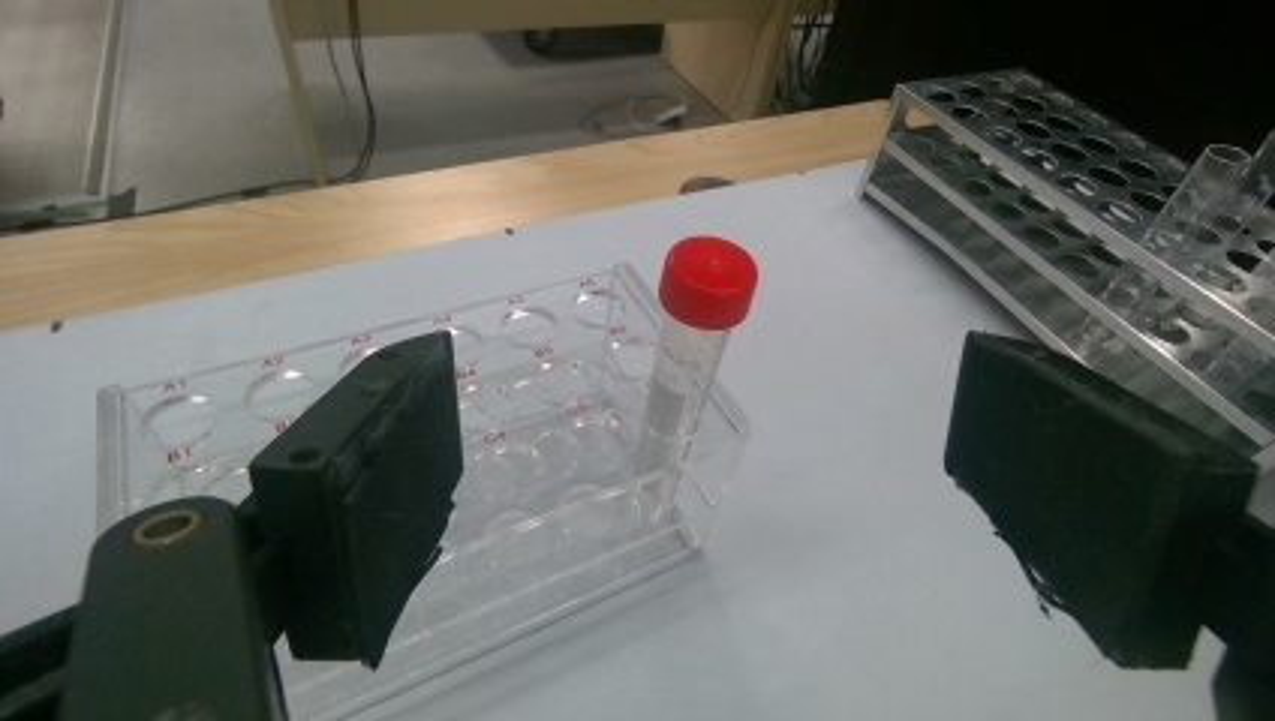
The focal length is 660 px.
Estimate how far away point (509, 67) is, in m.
2.05
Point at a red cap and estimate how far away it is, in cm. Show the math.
Pixel: (711, 268)
Edges: (665, 272), (750, 293)
Apparent size = √((750 − 665)² + (293 − 272)²) = 88 px
Actual size ≈ 1.9 cm
Depth = focal length × actual size ÷ apparent size = 660 × 1.9 ÷ 88 = 14.2 cm
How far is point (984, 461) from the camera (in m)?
0.09
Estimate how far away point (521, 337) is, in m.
0.20
